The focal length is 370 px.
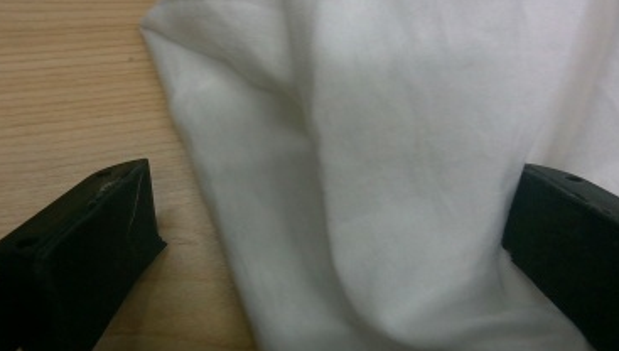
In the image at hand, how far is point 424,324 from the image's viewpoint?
84 millimetres

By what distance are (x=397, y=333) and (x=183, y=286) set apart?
0.174 ft

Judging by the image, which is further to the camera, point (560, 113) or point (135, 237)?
point (560, 113)

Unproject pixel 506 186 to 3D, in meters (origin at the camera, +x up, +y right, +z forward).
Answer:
(-0.003, 0.051, 0.097)

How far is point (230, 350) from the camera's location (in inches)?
3.49

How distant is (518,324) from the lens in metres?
0.087

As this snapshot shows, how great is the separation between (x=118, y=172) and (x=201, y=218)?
2.3 centimetres

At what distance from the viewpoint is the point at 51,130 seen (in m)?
0.104

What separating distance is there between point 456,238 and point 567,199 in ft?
0.082

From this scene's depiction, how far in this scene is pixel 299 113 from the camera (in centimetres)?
10.2

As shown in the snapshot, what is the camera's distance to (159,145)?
108mm

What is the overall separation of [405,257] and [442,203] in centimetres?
1.8

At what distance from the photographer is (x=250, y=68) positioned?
0.106m

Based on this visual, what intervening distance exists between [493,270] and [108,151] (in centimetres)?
11.0

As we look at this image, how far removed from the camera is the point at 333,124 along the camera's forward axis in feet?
0.319

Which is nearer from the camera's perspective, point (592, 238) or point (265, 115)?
point (592, 238)

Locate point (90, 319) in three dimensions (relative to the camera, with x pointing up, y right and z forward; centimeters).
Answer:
(-2.5, -3.8, 6.2)

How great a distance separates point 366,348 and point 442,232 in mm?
34

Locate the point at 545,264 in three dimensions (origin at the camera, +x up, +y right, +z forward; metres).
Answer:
(-0.020, 0.054, 0.086)

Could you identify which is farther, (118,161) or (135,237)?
(118,161)

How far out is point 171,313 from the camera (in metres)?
0.094
